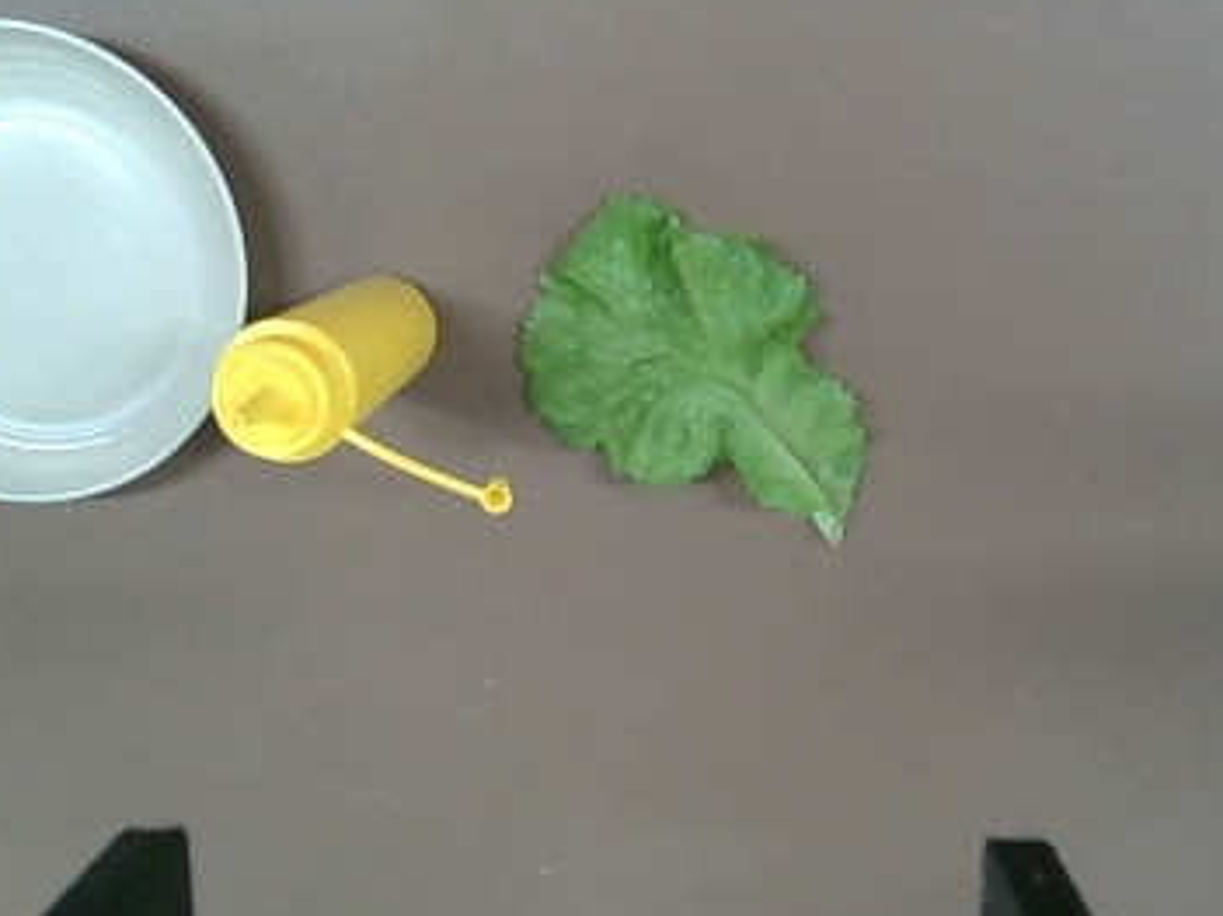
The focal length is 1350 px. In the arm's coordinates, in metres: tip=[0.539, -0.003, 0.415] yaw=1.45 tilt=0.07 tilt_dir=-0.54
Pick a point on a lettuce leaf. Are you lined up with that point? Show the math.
Lettuce leaf: at (660, 346)
Where the gripper would land: (678, 351)
Error right in the picture ≈ -0.008 m
Error up in the picture ≈ 0.002 m
Picture right, in the arm's axes = (cos(yaw), sin(yaw)) = (cos(1.45), sin(1.45)) = (0.121, 0.993)
Picture up, in the arm's axes = (-sin(yaw), cos(yaw)) = (-0.993, 0.121)
Move = error right × picture right + error up × picture up = -0.008 × (0.121, 0.993) + 0.002 × (-0.993, 0.121) = (-0.003, -0.008) m
New position = tip + move = (0.539, -0.003) + (-0.003, -0.008) = (0.536, -0.011) m
Distance to move = √((-0.003)² + (-0.008)²) = 0.009 m
Lined up (within 0.02 m)? 0.009 < 0.02, so yes
